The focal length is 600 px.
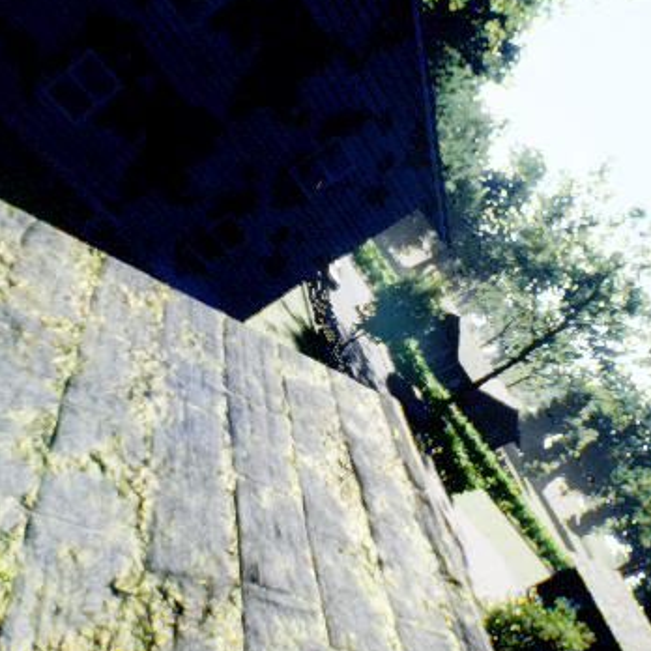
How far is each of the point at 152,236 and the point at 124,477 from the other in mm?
15073

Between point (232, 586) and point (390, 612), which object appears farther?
point (390, 612)

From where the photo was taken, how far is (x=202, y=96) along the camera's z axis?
14.4m

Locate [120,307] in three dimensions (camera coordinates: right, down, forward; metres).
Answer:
(-0.96, -0.08, 2.74)

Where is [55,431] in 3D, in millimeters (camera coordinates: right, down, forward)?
(-920, 360, 1972)

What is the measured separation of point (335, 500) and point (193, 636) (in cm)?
107

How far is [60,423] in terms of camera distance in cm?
201

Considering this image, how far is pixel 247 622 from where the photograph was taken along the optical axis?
6.25 feet

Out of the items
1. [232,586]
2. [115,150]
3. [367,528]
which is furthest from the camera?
[115,150]

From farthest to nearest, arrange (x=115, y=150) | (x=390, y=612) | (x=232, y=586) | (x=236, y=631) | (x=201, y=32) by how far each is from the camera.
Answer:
(x=115, y=150)
(x=201, y=32)
(x=390, y=612)
(x=232, y=586)
(x=236, y=631)

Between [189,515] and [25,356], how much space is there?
2.75ft

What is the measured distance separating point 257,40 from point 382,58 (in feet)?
9.94

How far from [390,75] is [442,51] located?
1504 inches

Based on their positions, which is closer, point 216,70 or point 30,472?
point 30,472

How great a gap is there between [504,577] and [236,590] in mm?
46465

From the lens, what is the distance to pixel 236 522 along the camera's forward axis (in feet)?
7.22

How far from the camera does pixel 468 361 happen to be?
62.9 m

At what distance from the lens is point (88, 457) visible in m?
1.98

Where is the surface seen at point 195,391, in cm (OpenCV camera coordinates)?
(-59, 30, 263)

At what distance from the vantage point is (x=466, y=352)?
208ft

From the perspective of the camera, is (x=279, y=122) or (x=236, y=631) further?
(x=279, y=122)

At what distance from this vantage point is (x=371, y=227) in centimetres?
1720

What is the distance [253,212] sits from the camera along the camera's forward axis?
53.6 ft
